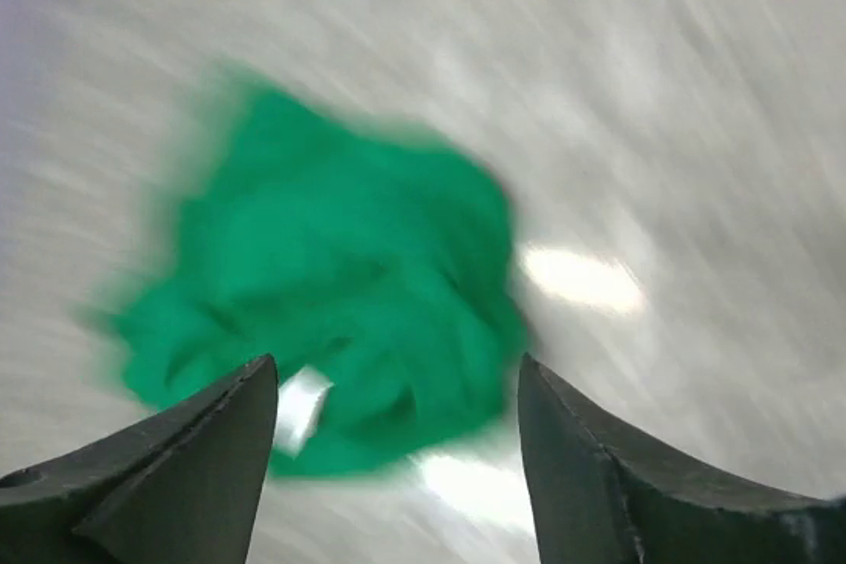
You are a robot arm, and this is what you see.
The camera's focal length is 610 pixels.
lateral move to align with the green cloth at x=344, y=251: Left by 4 cm.
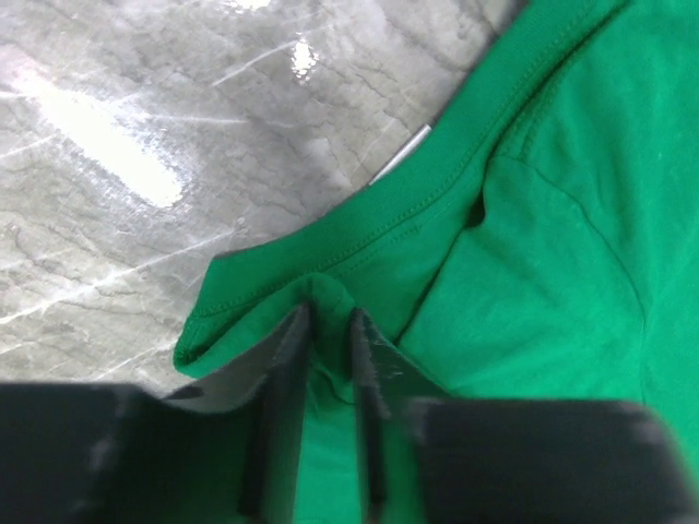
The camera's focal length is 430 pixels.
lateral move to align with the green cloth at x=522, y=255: Right by 8 cm.
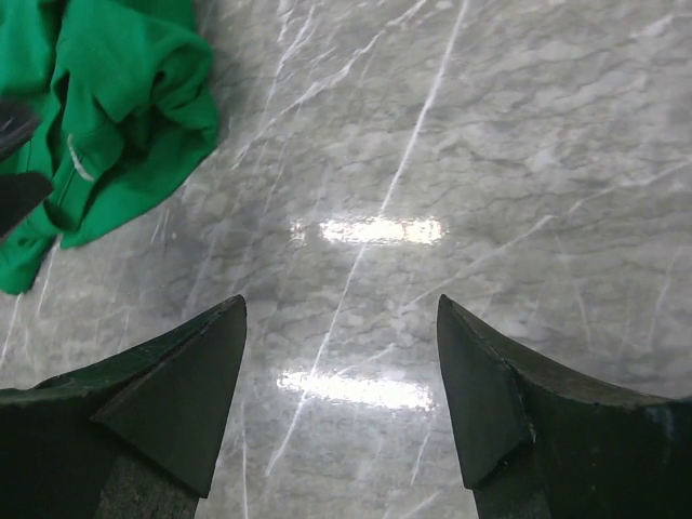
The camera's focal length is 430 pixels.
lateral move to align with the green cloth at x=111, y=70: Left by 14 cm.
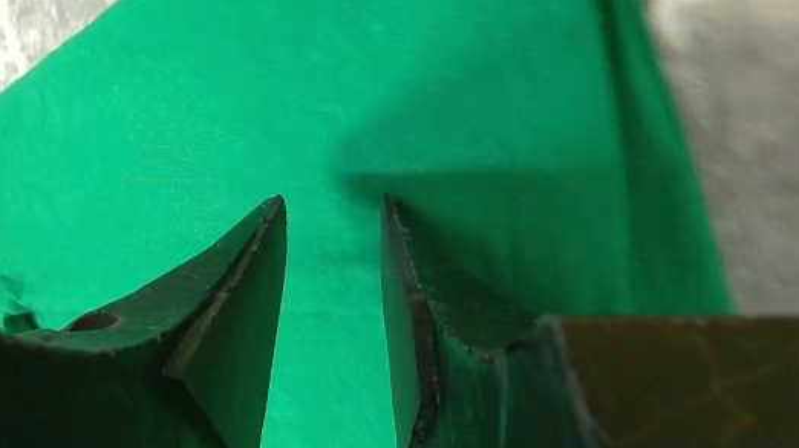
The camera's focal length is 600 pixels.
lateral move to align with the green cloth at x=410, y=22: Right by 2 cm.
